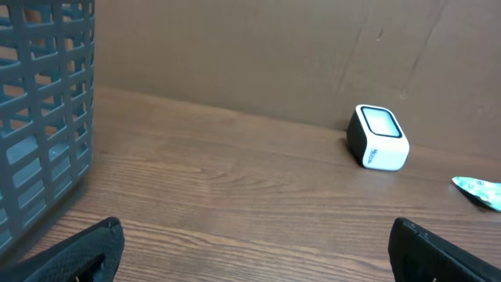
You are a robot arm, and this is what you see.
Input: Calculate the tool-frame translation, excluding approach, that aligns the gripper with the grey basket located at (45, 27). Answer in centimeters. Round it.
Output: left: 15 centimeters, then up: 7 centimeters
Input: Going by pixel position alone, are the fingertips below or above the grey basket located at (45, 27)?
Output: below
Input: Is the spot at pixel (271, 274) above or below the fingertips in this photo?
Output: below
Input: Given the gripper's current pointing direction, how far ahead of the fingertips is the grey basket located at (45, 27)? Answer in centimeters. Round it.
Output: 13 centimeters
